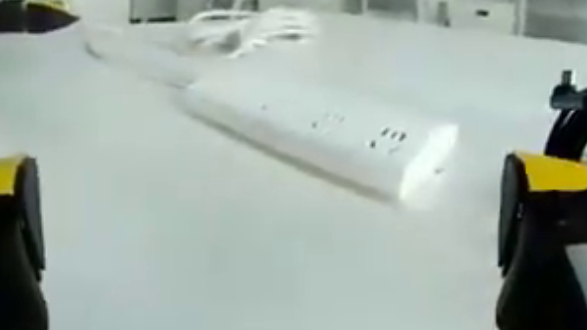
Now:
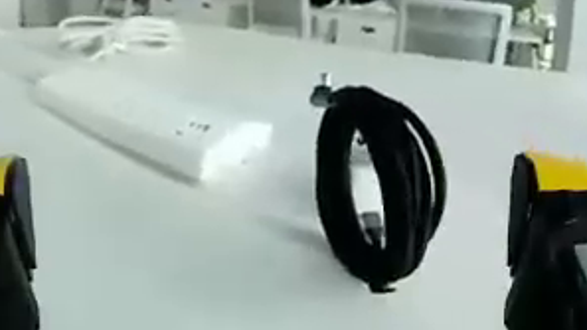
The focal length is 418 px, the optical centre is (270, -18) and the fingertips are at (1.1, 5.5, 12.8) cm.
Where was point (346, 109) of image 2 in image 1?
out of view
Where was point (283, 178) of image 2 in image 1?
[476, 186]
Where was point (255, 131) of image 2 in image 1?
[444, 134]
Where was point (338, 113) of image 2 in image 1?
[583, 120]
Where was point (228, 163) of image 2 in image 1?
[423, 174]
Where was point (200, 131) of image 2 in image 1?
[396, 140]
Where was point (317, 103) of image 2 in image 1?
[556, 105]
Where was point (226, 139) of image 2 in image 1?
[422, 148]
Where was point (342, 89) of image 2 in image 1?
out of view
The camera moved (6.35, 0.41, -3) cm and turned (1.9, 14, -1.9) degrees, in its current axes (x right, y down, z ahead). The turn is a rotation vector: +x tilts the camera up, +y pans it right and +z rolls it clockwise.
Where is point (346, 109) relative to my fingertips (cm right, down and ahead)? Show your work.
Same point in image 1: out of view, so can't triangulate
Depth by eye ≈ 17.7 cm
Right of the camera ≈ 3.4 cm
Down from the camera ≈ 5.7 cm
Offset = (right, down, depth) - fingertips = (3.4, 5.7, 17.7) - (1.1, 5.5, 12.8) = (2.3, 0.2, 4.9) cm
Would the fingertips close on that exact spot? no
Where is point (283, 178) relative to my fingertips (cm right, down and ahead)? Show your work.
Same point in image 1: (476, 186)
Lens distortion: too large to triangulate
Depth by eye ≈ 27.8 cm
Right of the camera ≈ 0.9 cm
Down from the camera ≈ 14.2 cm
Offset = (right, down, depth) - fingertips = (0.9, 14.2, 27.8) - (1.1, 5.5, 12.8) = (-0.2, 8.7, 15.0) cm
Would the fingertips close on that exact spot? no
